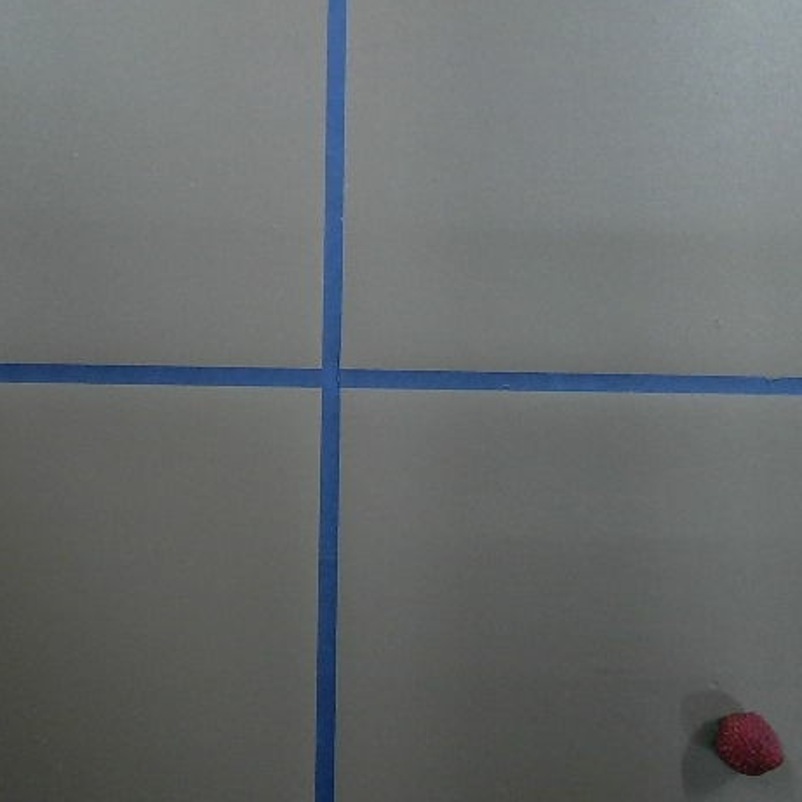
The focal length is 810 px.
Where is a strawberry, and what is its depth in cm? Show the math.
Pixel: (748, 745)
Edge pixels: (720, 757), (773, 731)
Size in the image = sqrt((773 - 720)**2 + (757 - 731)**2) = 59 px
Physical size ~ 2.9 cm
Depth = focal length * physical size / size in the image = 810 * 2.9 / 59 = 39.8 cm
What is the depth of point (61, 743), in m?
0.41
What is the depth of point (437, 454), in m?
0.42
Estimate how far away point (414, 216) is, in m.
0.43
